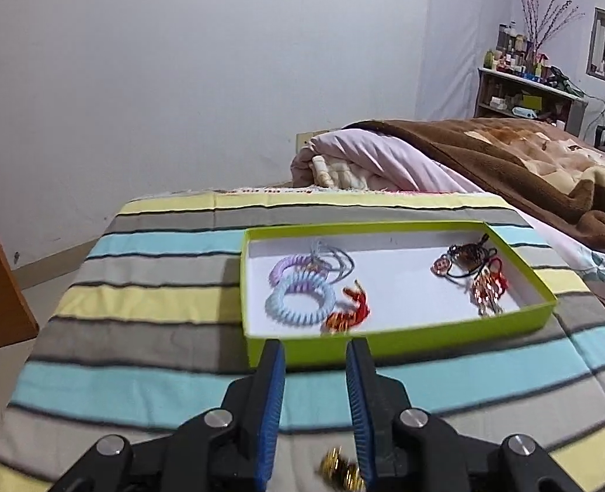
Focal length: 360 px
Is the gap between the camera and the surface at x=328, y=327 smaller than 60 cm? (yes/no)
yes
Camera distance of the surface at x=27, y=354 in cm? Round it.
about 79 cm
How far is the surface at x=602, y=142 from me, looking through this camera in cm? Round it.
about 158 cm
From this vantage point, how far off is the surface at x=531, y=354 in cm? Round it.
about 26 cm
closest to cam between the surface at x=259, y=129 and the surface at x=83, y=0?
the surface at x=83, y=0
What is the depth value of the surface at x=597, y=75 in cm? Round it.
about 164 cm
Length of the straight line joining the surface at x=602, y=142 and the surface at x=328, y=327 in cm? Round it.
about 237 cm
